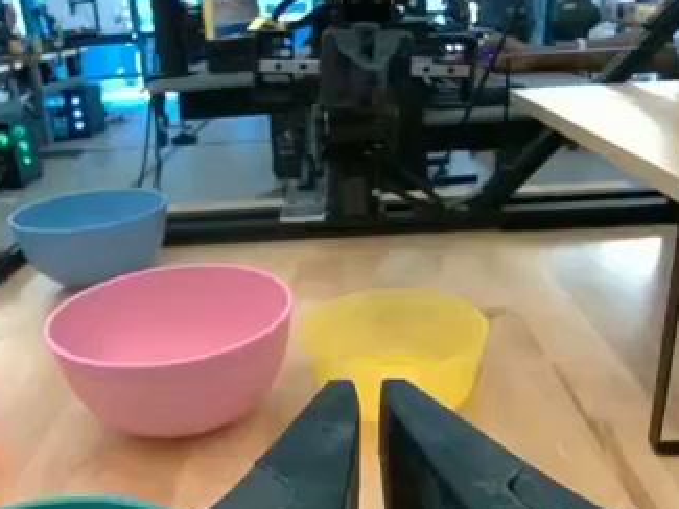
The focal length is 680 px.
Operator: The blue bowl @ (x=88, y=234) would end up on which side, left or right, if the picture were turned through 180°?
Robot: right
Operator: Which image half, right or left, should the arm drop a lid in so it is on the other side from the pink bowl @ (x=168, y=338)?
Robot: right
